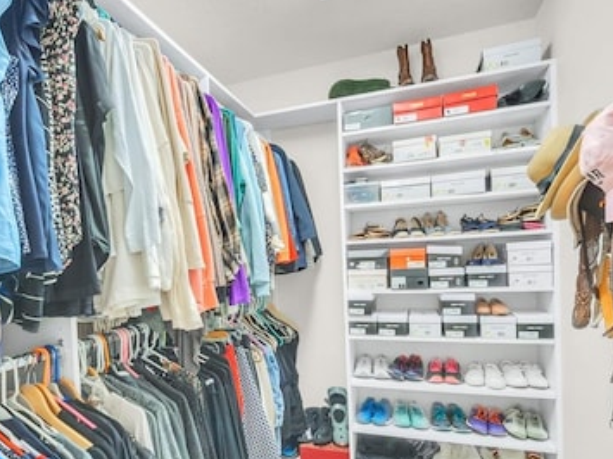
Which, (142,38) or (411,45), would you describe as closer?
(142,38)

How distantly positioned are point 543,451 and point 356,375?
3.13 ft

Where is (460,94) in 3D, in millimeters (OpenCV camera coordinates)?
(754, -675, 2560)

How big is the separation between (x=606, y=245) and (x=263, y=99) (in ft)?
7.56

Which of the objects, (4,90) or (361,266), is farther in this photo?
(361,266)

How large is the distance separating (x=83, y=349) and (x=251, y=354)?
98 cm

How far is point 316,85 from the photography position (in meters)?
3.07

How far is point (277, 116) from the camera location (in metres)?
2.83

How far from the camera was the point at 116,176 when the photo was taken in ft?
3.40

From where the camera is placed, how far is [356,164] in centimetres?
268

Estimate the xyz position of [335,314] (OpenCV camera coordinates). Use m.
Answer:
(0.17, 0.58, 2.93)

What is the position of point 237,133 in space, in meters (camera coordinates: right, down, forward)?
(-0.30, -0.38, 1.82)

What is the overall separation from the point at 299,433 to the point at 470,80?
2.19m

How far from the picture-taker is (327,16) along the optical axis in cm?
250

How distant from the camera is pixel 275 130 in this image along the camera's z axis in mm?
3117

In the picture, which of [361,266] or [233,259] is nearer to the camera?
[233,259]

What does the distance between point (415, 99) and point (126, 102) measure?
1.94 m

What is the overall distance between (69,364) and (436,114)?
2.21 metres

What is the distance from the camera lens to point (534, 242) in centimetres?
242

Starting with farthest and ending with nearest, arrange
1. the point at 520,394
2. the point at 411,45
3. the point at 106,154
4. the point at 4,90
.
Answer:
the point at 411,45 → the point at 520,394 → the point at 106,154 → the point at 4,90

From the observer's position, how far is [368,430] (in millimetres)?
2490

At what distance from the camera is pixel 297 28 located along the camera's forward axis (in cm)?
258

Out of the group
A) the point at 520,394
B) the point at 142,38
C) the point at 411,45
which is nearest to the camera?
the point at 142,38
